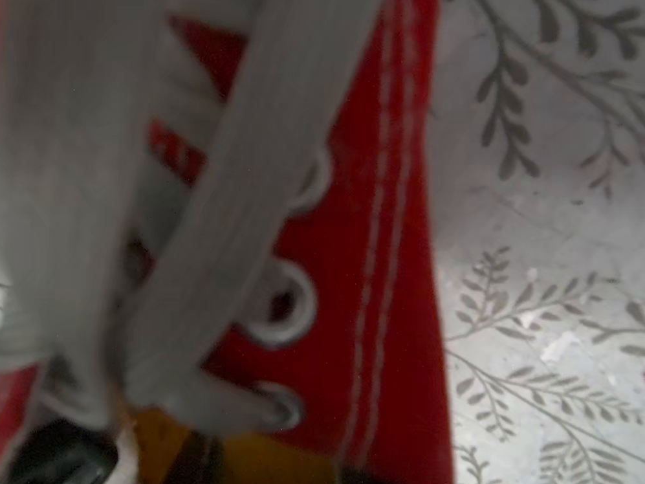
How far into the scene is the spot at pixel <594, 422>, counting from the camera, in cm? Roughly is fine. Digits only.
13
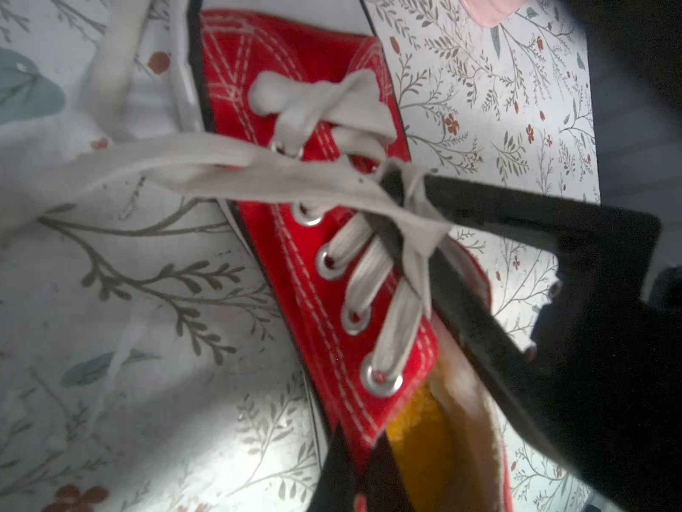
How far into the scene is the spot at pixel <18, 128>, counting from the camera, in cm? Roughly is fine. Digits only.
9
